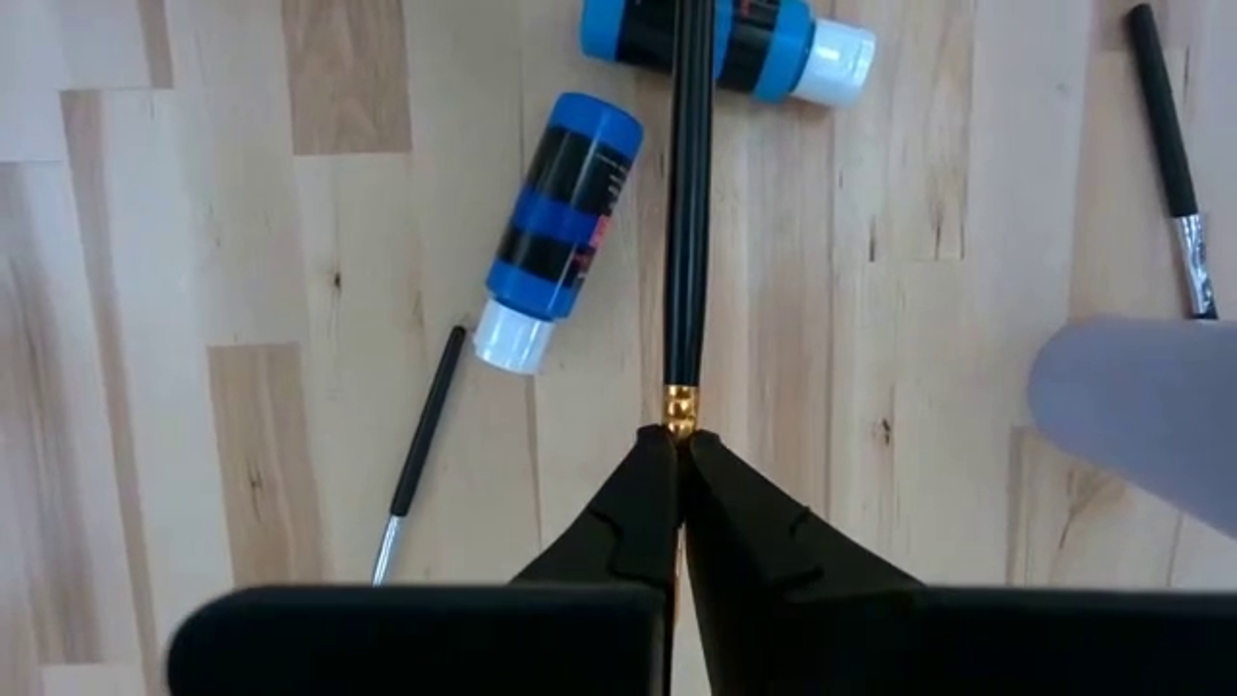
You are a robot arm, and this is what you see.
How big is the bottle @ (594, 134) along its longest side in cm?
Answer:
Approximately 9.9cm.
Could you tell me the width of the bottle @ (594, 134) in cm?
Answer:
Approximately 3.1cm.
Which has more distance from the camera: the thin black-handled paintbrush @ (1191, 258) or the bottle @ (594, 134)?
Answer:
The thin black-handled paintbrush.
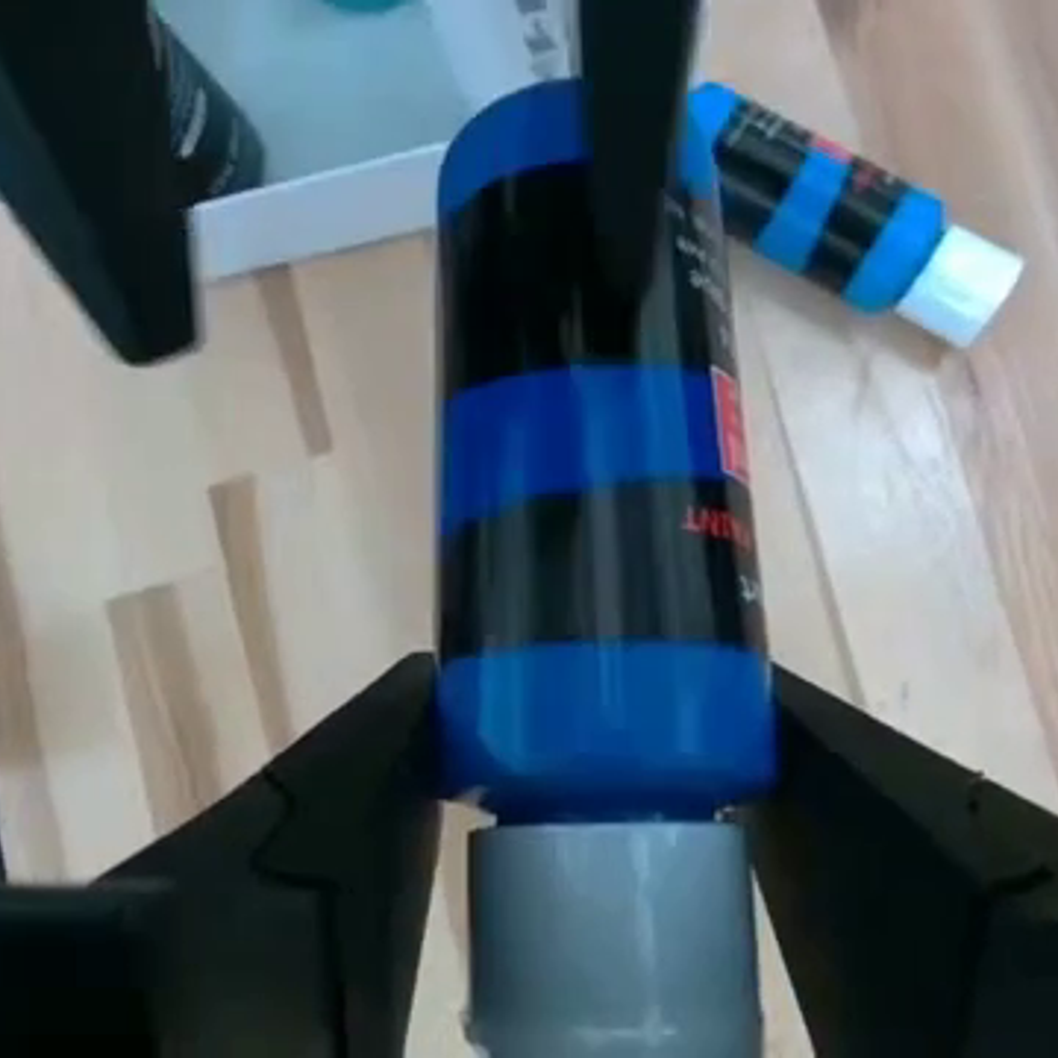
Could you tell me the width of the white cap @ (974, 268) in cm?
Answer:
Approximately 2.2cm.
